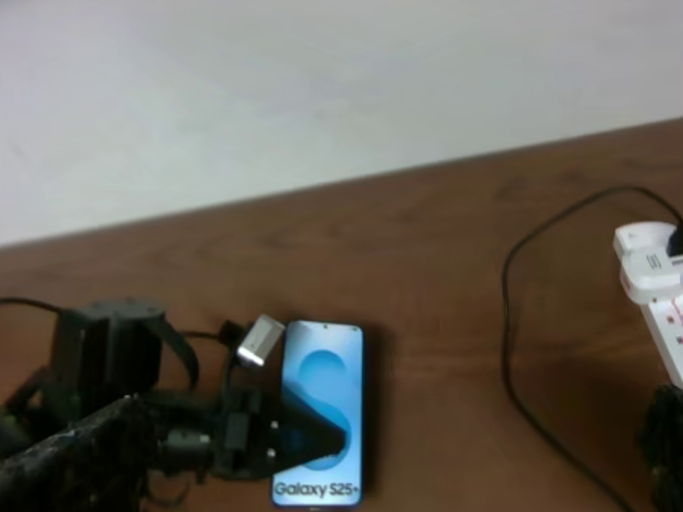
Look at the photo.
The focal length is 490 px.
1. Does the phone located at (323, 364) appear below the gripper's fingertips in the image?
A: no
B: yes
A
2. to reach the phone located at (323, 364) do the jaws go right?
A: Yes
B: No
B
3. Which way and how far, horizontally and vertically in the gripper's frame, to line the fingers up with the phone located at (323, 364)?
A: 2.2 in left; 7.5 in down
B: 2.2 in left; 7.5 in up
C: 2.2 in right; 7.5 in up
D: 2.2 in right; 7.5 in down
A
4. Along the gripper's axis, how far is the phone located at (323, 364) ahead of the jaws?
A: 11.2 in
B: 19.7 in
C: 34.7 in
A
